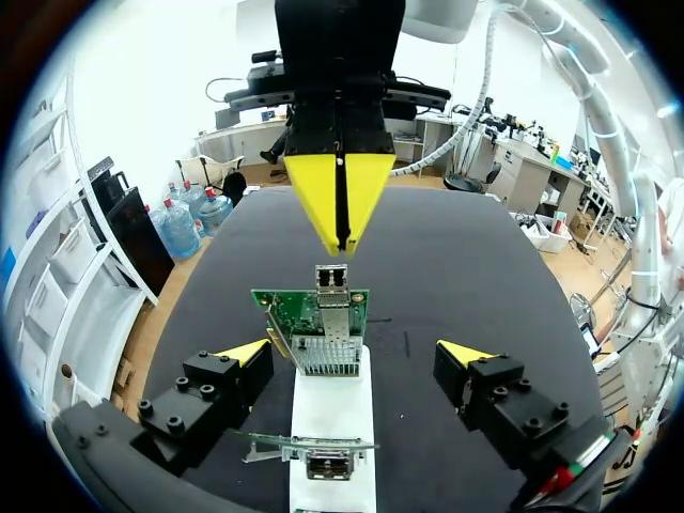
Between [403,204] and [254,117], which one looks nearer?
[403,204]

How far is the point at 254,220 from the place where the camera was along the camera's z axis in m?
0.43

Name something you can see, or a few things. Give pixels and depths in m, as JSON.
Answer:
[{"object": "metal port cage", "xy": [326, 340], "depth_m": 0.140}, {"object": "card", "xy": [316, 311], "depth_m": 0.124}]

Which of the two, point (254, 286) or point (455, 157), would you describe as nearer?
point (254, 286)

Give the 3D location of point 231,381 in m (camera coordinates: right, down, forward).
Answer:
(-0.042, 0.041, 0.061)

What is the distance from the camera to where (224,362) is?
0.07 m

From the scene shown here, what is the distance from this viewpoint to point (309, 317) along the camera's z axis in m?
0.13

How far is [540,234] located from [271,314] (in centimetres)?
209.3

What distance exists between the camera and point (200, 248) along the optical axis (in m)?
1.51

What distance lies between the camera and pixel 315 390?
0.20 m

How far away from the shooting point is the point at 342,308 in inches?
4.49

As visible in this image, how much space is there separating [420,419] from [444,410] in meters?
0.03

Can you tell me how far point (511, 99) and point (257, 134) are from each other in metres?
3.35

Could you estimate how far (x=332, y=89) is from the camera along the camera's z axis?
101mm

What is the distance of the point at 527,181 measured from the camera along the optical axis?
4.362ft

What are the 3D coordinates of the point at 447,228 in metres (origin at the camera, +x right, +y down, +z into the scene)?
(0.188, -0.066, 0.417)

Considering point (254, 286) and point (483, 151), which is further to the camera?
point (483, 151)

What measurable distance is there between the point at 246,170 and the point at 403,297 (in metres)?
3.12
